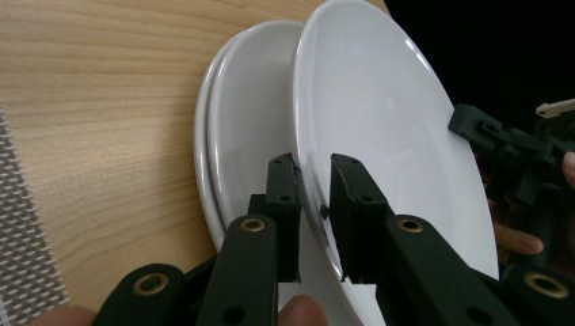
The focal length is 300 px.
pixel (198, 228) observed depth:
4.7 inches
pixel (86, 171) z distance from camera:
3.9 inches
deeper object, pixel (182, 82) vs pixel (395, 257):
pixel (182, 82)
